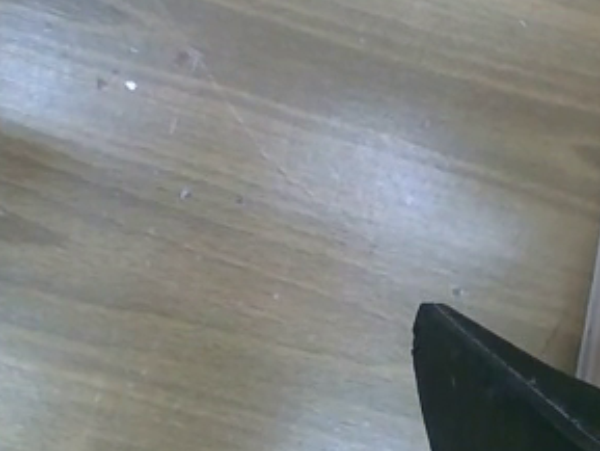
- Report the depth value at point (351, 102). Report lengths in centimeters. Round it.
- 26 centimeters
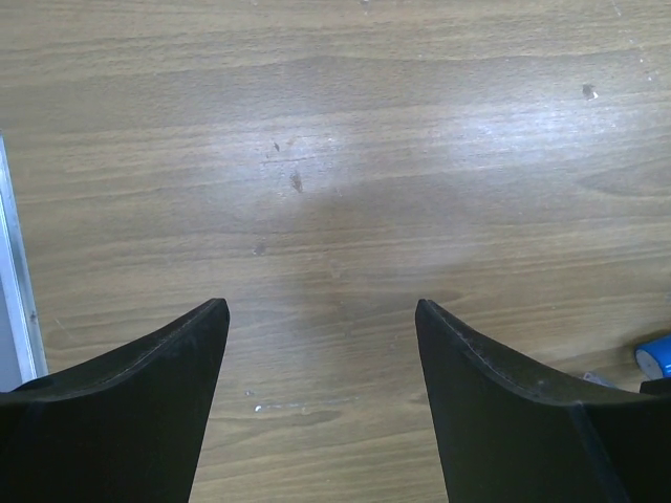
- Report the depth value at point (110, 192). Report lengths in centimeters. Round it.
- 25 centimeters
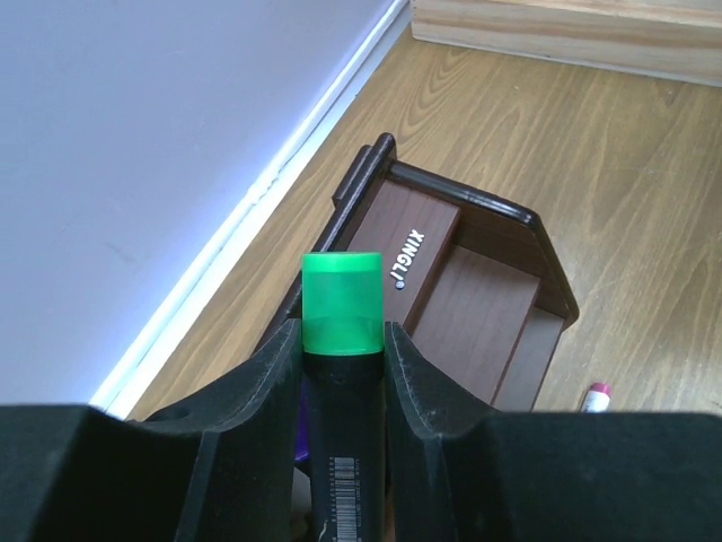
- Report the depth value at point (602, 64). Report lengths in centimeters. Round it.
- 37 centimeters
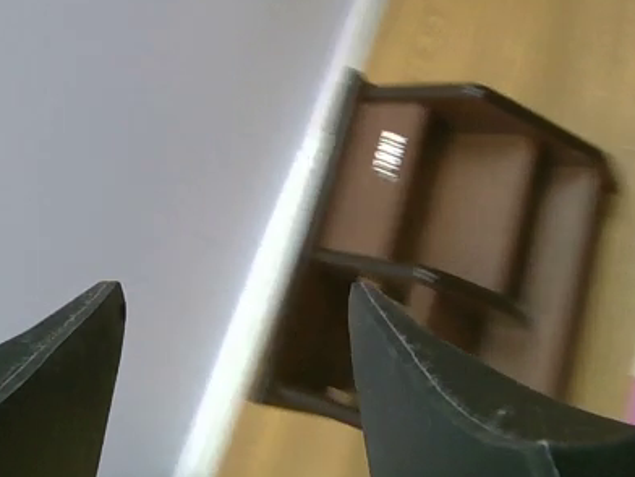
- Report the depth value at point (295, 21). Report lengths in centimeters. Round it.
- 56 centimeters
